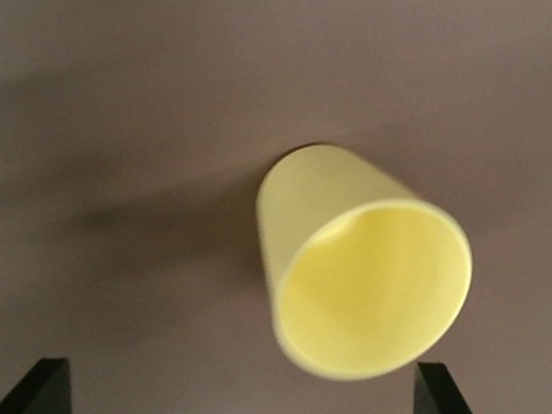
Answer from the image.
How far in front of the end effector tip, along its axis, is the cup at (379, 285)?
Answer: 94 millimetres
The cup at (379, 285) right of the gripper?
Answer: yes
